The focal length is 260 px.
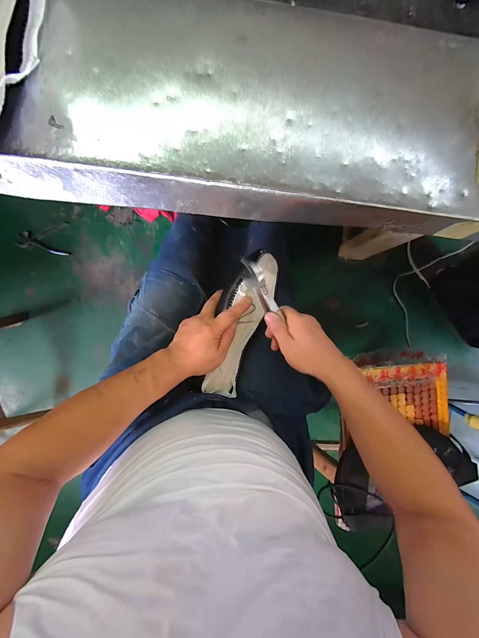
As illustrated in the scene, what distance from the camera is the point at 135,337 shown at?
0.439 metres

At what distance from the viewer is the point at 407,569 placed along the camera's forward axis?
26.7cm

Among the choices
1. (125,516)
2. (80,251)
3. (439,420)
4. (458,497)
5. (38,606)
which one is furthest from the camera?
(80,251)

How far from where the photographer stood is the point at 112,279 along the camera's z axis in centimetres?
95.4

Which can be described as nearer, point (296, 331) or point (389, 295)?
point (296, 331)

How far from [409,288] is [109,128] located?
41.21 inches

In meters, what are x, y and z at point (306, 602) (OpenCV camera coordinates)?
(0.051, 0.215, 0.193)

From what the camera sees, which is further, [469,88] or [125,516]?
[469,88]

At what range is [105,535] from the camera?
0.198 m

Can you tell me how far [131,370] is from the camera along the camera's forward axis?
36.3cm

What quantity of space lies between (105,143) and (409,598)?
1.862ft

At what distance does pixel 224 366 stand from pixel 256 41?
43.0 centimetres

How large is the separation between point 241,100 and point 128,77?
0.130m

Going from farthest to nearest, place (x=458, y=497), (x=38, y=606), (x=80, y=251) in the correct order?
(x=80, y=251), (x=458, y=497), (x=38, y=606)

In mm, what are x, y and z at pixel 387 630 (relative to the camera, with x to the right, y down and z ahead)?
(109, 230, 189)

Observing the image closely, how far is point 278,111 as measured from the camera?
1.008 ft

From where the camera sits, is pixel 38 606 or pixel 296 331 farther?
pixel 296 331

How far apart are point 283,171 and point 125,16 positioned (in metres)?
0.240

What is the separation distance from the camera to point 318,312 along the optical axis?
37.56 inches

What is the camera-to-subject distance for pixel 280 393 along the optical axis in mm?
444

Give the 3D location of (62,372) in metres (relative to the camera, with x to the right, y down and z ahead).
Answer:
(-0.647, 0.194, 0.932)

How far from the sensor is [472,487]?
1021 mm

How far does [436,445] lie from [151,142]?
0.746 metres
